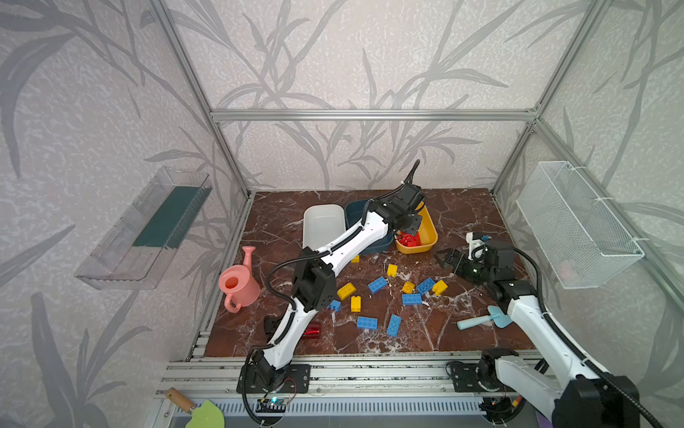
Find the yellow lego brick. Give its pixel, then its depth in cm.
(355, 302), 86.9 cm
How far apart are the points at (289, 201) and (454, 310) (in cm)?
81.1
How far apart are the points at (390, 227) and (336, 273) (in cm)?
18.0
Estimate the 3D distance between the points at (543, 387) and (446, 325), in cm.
34.7
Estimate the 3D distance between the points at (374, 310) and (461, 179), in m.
0.742
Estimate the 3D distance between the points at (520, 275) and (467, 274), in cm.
38.4
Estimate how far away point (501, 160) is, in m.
1.151
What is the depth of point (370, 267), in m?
0.982
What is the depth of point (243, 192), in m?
1.233
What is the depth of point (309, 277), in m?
0.587
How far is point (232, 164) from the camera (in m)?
1.106
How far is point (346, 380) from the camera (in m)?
0.758
